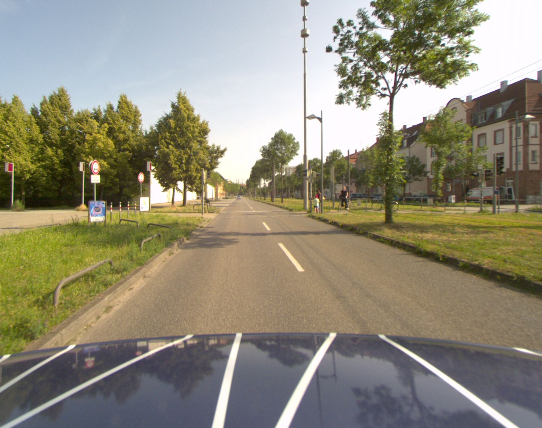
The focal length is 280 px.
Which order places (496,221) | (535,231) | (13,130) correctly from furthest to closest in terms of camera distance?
(13,130)
(496,221)
(535,231)

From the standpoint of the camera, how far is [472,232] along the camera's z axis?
10.8 meters

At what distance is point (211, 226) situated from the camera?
1401 cm

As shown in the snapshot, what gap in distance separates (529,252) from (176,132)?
1007 inches

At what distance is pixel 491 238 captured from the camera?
9647 mm

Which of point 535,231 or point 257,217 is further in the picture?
point 257,217

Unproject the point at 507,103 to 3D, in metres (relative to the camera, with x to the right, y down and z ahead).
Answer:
(33.11, -15.86, 42.63)

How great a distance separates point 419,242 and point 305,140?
15.2 m

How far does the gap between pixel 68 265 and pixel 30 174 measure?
26.6m

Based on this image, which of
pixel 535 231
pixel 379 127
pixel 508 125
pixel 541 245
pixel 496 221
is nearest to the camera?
pixel 541 245

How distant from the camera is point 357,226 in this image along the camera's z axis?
12096mm

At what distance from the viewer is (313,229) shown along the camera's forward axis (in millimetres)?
12514

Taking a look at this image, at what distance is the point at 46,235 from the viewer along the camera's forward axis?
854 centimetres

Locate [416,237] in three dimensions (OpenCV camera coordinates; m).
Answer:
(4.45, 0.71, 9.38)

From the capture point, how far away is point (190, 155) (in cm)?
2370

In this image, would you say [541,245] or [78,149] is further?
[78,149]

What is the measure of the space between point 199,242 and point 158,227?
11.3 feet

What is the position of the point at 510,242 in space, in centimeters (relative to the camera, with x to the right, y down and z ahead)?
(673, 77, 888)

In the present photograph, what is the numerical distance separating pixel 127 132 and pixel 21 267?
25.5m

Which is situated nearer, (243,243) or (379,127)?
(243,243)

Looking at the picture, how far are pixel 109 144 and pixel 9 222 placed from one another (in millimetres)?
11266

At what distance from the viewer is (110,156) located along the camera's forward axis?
24.1m

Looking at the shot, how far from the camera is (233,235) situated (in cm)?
1093
